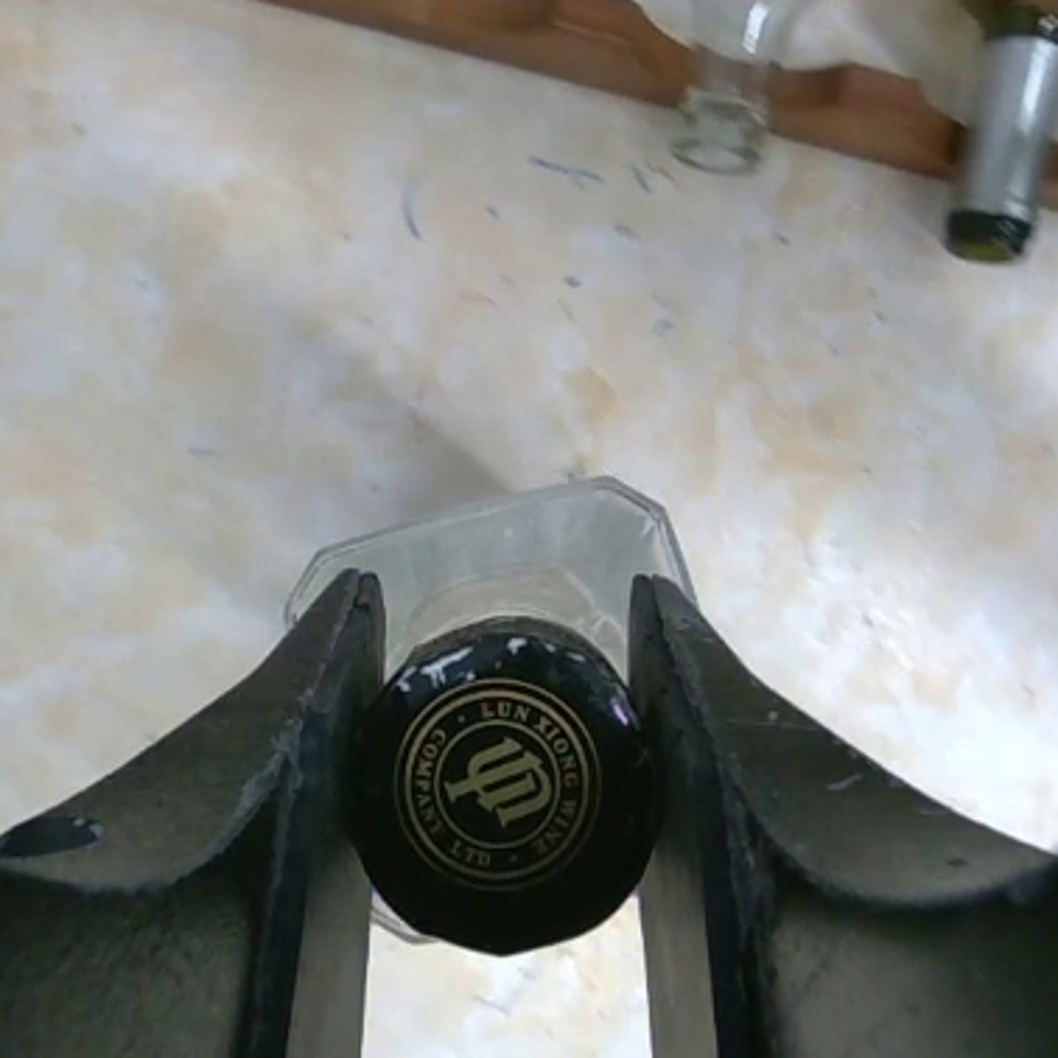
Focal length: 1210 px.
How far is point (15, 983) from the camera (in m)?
0.04
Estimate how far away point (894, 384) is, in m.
0.42
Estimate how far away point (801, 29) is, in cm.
42.0
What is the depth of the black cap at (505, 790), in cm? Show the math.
Physical span ≈ 3.2 cm
Opposite edges: (505, 619), (505, 953)
Span in the image = 953 - 619 = 334 px
Distance from the camera = focal length × physical span / span in the image = 1210 × 3.2 / 334 = 11.6 cm
